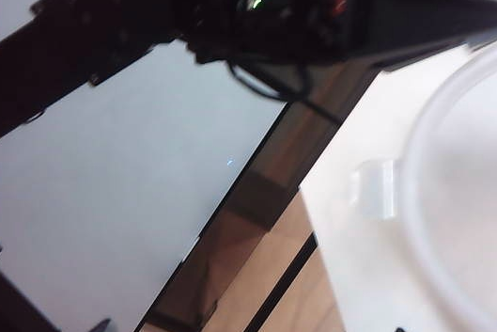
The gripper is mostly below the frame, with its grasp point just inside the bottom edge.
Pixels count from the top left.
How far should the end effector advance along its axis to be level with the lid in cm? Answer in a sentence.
The axial distance from the jaws to the lid is 19.2 cm.
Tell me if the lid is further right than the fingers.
yes
